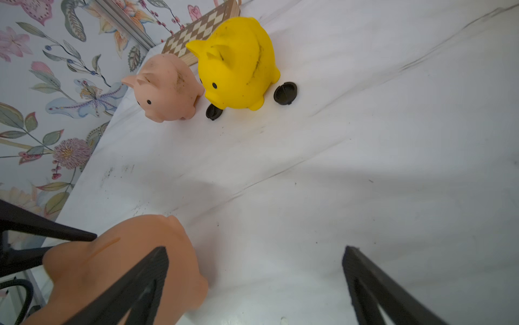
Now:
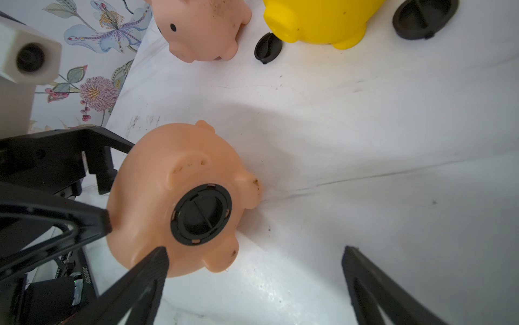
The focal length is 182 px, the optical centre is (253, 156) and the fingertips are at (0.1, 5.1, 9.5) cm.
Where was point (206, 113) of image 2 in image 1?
[173, 157]
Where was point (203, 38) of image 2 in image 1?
[170, 107]
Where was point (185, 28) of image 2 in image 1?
[157, 101]
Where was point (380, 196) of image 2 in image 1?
[275, 186]
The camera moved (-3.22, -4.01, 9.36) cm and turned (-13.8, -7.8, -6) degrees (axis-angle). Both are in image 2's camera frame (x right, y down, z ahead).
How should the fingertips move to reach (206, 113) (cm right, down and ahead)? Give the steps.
Match in image 1: (173, 157)
Lens distortion: small
Without the rotation = (173, 157) rotated by (13.8, 7.8, 6) degrees = (202, 106)
Shift in y = 106 - 113 = -7 px, too small to triangulate
Estimated depth ~ 25.6 cm
Right of the camera ~ -6.6 cm
Down from the camera ~ -5.6 cm
Offset = (right, down, depth) - fingertips = (-6.6, -5.6, 25.6) - (0.1, 5.1, 9.5) = (-6.7, -10.7, 16.1) cm
Is that point where the fingertips would close? no
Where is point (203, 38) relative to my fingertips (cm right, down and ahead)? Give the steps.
Match in image 1: (170, 107)
Lens distortion: small, but non-square pixels can throw off triangulation
Estimated depth ~ 20.9 cm
Right of the camera ~ -5.7 cm
Down from the camera ~ -12.6 cm
Offset = (right, down, depth) - fingertips = (-5.7, -12.6, 20.9) - (0.1, 5.1, 9.5) = (-5.8, -17.7, 11.4) cm
Is that point where the fingertips would close? no
